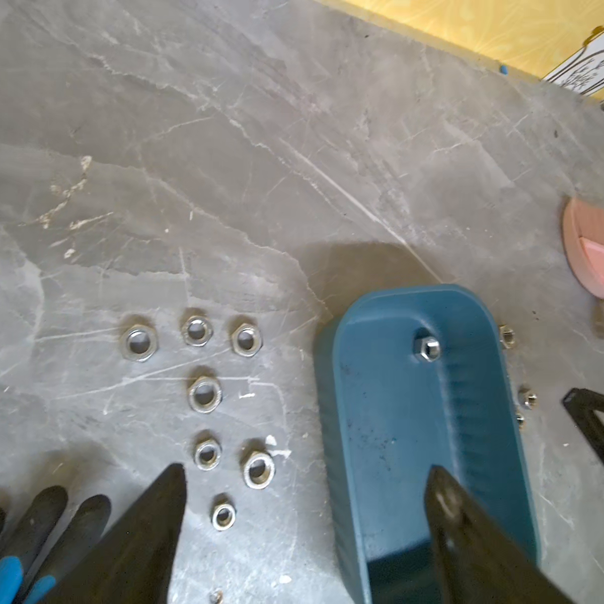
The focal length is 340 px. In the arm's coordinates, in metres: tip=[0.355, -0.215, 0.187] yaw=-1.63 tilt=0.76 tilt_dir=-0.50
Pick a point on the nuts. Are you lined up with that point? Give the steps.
Nuts: at (203, 393)
Where the gripper would land, going straight down: (213, 413)
Offset right in the image ≈ -0.007 m
Offset up in the image ≈ 0.014 m
Image right, in the arm's axes = (cos(yaw), sin(yaw)) = (cos(-1.63), sin(-1.63)) = (-0.059, -0.998)
Image up, in the arm's axes = (-sin(yaw), cos(yaw)) = (0.998, -0.059)
Move = offset right × image right + offset up × image up = -0.007 × (-0.059, -0.998) + 0.014 × (0.998, -0.059) = (0.014, 0.006) m
Target = tip + move = (0.355, -0.215) + (0.014, 0.006) = (0.369, -0.209) m
Distance to move = √(0.014² + 0.006²) = 0.015 m
Lined up (within 0.02 m)? 0.015 < 0.02, so yes
